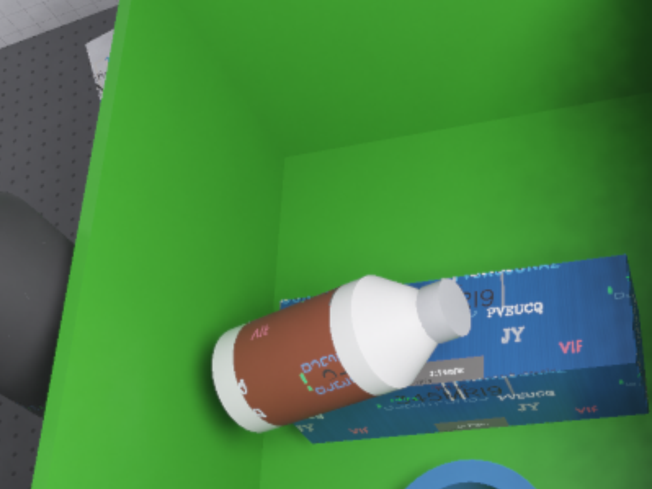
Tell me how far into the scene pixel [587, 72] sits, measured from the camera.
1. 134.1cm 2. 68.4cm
2

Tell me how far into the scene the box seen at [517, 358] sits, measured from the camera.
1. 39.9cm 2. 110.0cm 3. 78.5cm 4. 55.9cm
4

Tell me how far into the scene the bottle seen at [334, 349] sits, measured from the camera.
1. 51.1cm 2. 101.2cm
1

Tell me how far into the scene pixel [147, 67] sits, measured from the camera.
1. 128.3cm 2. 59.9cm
2

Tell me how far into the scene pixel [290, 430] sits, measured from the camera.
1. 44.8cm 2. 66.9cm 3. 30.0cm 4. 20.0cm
2

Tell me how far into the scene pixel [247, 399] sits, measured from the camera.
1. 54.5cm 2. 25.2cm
1

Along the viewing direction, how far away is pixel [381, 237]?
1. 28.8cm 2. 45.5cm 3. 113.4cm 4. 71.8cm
4

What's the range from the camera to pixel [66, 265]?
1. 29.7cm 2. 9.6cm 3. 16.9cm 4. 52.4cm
4

